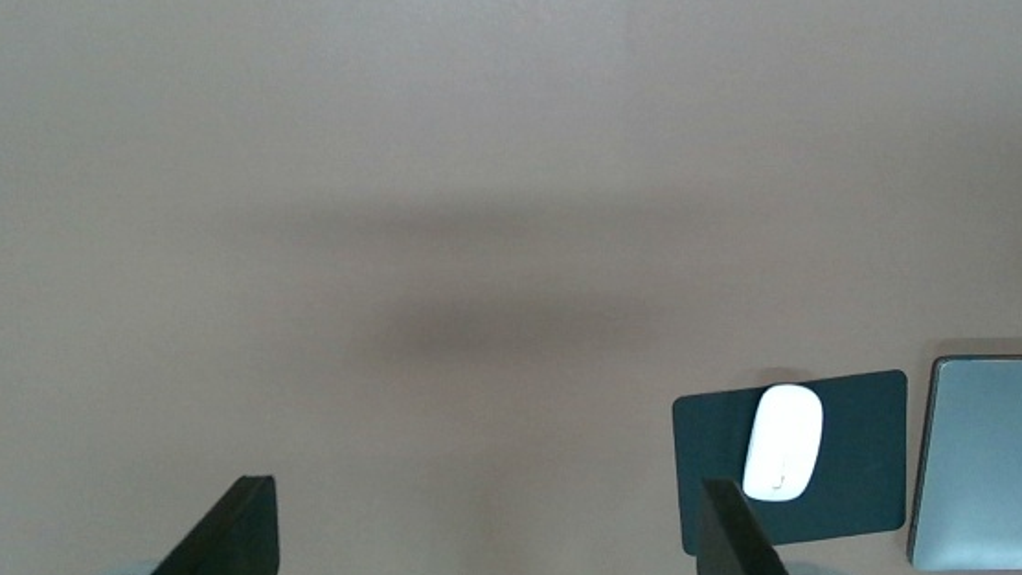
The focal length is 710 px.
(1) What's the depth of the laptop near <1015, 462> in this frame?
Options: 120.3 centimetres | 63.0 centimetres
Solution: 63.0 centimetres
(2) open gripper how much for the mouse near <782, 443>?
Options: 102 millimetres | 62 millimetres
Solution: 62 millimetres
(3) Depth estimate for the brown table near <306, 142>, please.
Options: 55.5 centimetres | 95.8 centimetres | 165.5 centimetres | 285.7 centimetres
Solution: 55.5 centimetres
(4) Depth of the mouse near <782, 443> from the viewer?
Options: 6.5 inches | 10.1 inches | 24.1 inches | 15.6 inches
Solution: 24.1 inches
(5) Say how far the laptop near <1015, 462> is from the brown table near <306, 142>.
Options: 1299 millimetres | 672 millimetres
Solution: 672 millimetres
